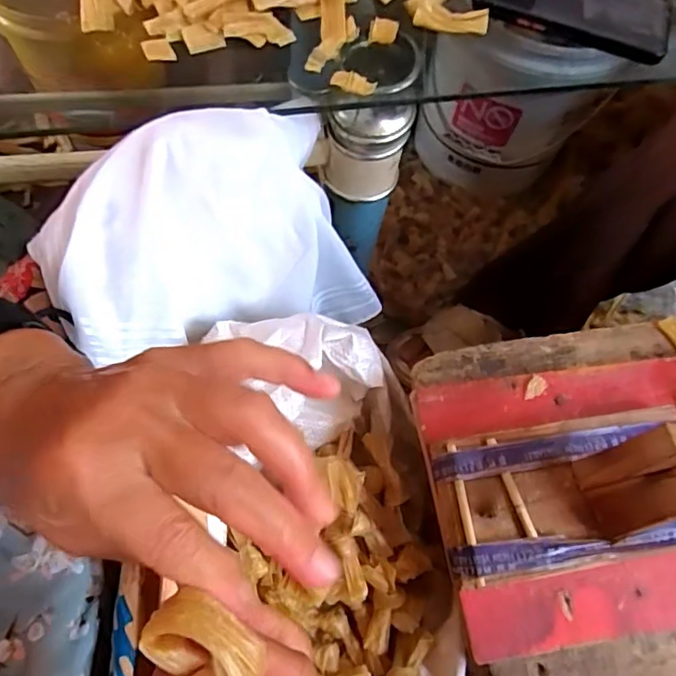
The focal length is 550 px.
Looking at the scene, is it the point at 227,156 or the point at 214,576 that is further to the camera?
the point at 227,156

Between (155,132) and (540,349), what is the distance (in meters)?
0.31

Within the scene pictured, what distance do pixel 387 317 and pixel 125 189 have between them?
53.8 cm

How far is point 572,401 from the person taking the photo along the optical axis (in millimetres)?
380

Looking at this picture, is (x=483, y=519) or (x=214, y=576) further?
(x=483, y=519)

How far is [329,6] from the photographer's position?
48.9 cm

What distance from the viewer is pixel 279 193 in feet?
1.35

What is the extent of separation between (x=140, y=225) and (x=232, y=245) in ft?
0.21

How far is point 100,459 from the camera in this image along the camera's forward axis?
0.17m

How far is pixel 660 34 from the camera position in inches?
19.72

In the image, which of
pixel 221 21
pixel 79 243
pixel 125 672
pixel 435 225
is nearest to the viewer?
pixel 125 672

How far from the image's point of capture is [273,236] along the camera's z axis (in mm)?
419

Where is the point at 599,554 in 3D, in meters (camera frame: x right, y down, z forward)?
(0.150, 0.125, 0.318)

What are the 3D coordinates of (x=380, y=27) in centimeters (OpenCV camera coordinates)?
(3.4, -25.8, 48.8)

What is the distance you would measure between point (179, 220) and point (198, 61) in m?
0.17

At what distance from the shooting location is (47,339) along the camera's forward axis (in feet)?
0.79

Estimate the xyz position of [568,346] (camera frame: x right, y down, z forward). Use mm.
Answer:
(164, 7, 407)

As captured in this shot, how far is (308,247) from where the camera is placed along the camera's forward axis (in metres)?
0.44

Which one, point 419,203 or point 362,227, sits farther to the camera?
point 419,203

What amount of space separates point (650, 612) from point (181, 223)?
39.0 centimetres

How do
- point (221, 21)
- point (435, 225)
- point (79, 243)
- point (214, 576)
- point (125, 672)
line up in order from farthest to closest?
1. point (435, 225)
2. point (221, 21)
3. point (79, 243)
4. point (125, 672)
5. point (214, 576)

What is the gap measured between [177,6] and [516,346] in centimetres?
38.2

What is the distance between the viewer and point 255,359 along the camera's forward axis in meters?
0.22
